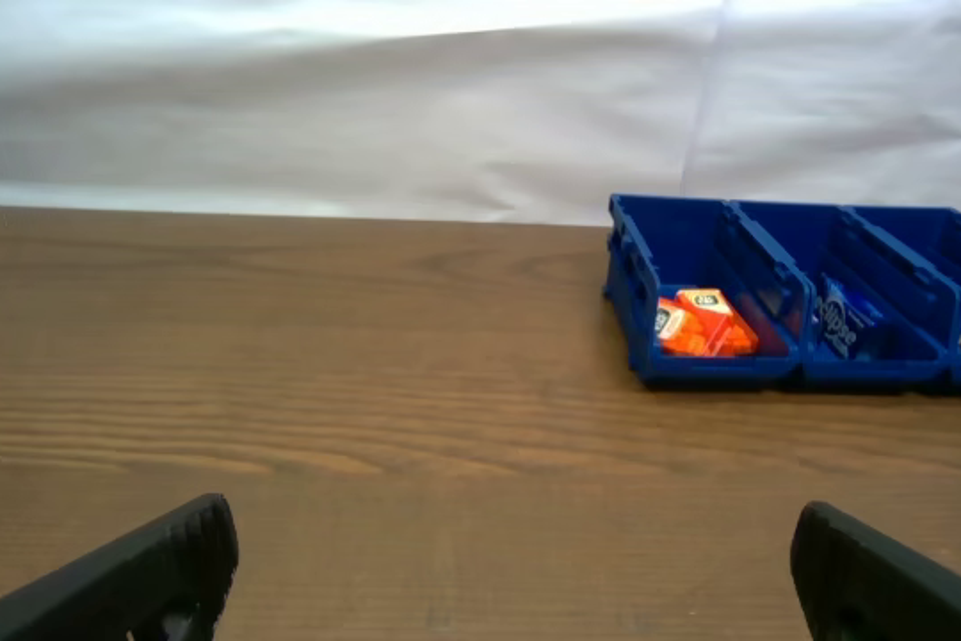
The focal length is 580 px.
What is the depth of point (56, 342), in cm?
39.4
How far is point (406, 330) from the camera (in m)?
0.428
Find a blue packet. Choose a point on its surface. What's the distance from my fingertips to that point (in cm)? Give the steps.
Where the fingertips would meet: at (503, 535), depth ~ 9.6 cm
Blue packet: at (853, 326), depth ~ 40.0 cm
Forward = object depth - fingertip depth = 40.0 - 9.6 = 30.4 cm
Right of the fingertips ~ 24.5 cm
Down from the fingertips ~ -3.3 cm
Straight-line distance = sqrt(forward**2 + right**2 + down**2) = sqrt(30.4**2 + 24.5**2 + (-3.3)**2) = 39.2 cm
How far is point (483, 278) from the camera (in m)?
0.500
